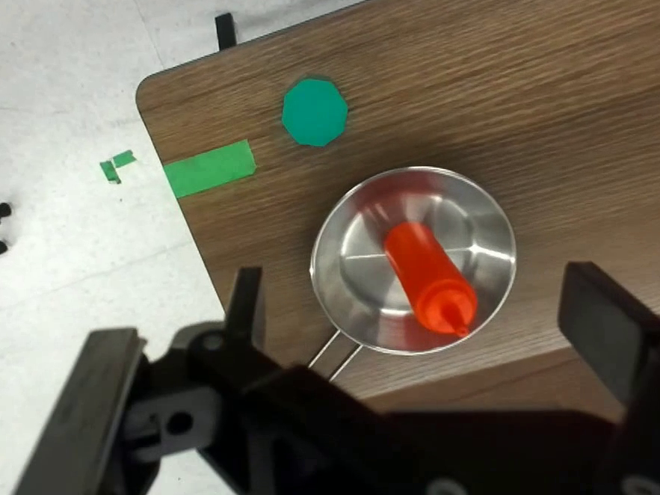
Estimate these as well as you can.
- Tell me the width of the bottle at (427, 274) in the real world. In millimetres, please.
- Close to 33 millimetres.
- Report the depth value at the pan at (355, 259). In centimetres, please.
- About 39.1 centimetres from the camera.
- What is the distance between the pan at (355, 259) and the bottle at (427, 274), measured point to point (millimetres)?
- Around 83 millimetres.
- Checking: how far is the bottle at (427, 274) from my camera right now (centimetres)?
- The depth is 31.8 centimetres.
